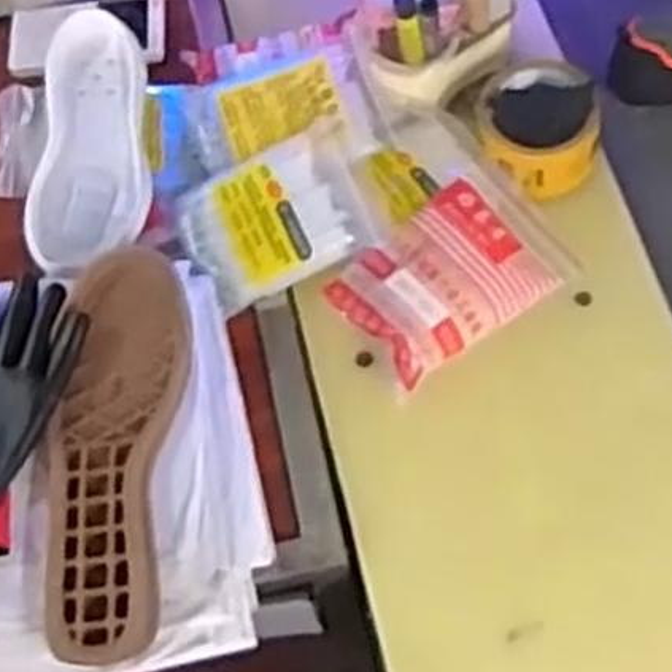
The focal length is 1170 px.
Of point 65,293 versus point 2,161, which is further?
point 2,161

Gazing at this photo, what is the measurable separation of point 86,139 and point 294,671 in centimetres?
78.6

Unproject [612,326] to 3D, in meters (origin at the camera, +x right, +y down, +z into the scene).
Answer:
(0.205, -0.007, 0.868)

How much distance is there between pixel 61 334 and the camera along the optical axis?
0.82 metres

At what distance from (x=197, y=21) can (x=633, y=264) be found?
0.44 m

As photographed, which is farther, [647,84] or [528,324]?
[647,84]

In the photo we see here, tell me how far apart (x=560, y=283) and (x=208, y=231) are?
0.890 ft

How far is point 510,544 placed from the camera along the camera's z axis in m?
0.81

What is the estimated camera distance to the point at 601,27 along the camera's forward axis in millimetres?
1031

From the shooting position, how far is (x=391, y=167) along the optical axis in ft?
3.00

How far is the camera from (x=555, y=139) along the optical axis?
0.90 metres

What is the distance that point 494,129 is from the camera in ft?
2.96

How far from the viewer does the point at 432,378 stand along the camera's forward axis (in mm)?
849

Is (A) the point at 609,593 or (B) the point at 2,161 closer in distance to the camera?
(A) the point at 609,593

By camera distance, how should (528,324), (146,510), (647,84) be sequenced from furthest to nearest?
(647,84), (528,324), (146,510)

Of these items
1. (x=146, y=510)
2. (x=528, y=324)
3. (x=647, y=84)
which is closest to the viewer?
(x=146, y=510)

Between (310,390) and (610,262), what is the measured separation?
0.25 m

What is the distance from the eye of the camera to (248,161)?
914mm

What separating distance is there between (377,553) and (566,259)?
267mm

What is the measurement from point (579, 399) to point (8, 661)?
434mm

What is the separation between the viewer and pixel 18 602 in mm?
776

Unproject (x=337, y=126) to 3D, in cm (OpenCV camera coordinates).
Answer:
(0.1, -16.6, 92.0)

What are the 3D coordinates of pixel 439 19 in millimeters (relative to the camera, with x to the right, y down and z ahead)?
(81, -247, 907)
